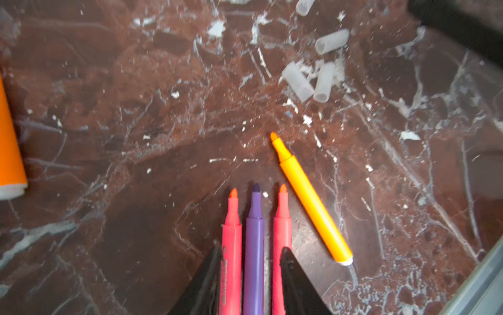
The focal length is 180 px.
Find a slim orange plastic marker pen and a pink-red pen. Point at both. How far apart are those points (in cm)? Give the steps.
Slim orange plastic marker pen: pixel (317, 211), depth ≈ 15.1 cm
Pink-red pen: pixel (233, 256), depth ≈ 13.1 cm
Offset in the image plane ≈ 7.4 cm
Depth offset = 15.1 - 13.1 = 2.0 cm
Straight-line distance = sqrt(offset in the image plane^2 + depth offset^2) = sqrt(7.4^2 + 2.0^2) = 7.7 cm
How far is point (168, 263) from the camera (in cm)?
13.1
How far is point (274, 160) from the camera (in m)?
0.164
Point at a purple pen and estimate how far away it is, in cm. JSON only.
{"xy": [254, 245], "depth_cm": 13.5}
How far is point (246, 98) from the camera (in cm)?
16.9
